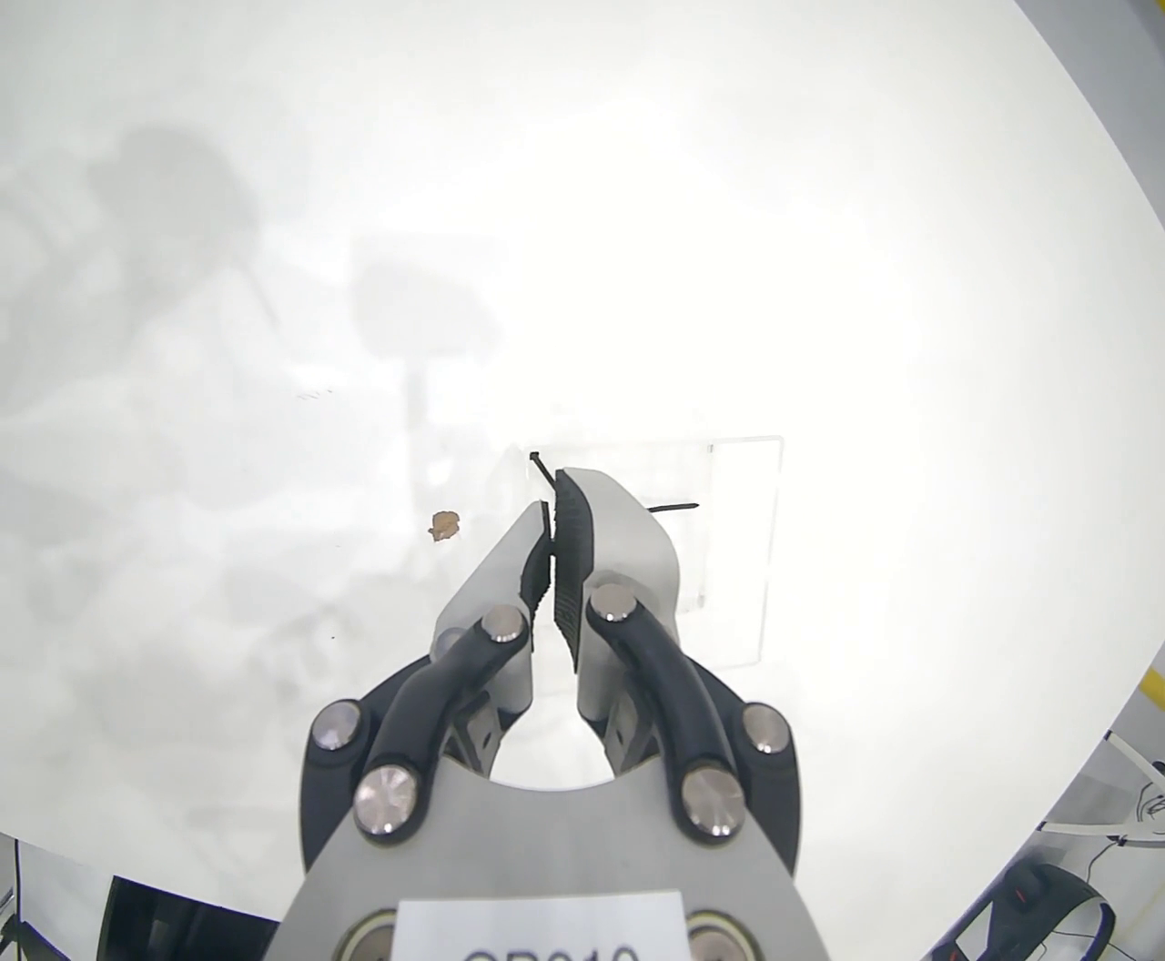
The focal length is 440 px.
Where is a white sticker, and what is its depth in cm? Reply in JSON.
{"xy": [644, 925], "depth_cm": 5.0}
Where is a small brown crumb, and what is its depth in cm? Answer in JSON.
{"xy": [442, 529], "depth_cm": 19.0}
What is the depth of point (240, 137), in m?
0.147
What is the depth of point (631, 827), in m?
0.058
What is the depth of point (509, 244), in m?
0.170
